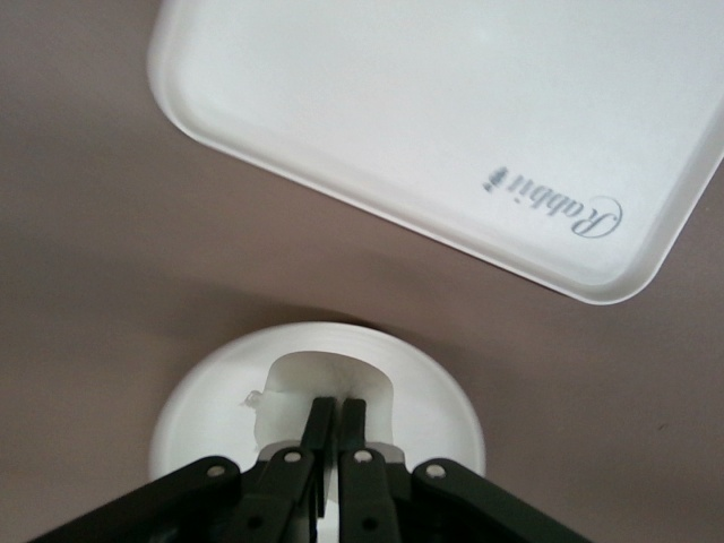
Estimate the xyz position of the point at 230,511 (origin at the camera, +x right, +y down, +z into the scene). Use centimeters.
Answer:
(-3.3, 5.8, 10.7)

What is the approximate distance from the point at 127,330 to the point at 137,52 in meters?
0.154

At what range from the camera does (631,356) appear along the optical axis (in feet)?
0.926

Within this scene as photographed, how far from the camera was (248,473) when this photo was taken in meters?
0.118

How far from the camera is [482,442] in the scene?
0.899 ft

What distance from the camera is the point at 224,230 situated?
249mm

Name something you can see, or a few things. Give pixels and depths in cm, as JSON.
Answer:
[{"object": "plate", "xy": [215, 407], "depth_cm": 26.3}]

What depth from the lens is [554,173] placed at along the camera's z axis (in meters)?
0.252

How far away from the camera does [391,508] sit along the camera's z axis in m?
0.090

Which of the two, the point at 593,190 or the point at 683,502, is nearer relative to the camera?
the point at 593,190

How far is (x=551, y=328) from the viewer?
10.80 inches

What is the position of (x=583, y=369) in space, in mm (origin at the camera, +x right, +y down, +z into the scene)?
(141, 60, 283)

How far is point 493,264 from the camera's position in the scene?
259 mm

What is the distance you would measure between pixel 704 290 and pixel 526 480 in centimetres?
16.9

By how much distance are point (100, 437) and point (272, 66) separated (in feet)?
0.810

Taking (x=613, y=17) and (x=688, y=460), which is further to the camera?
(x=688, y=460)

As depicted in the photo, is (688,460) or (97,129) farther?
(688,460)

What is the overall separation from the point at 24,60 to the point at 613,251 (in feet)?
1.122
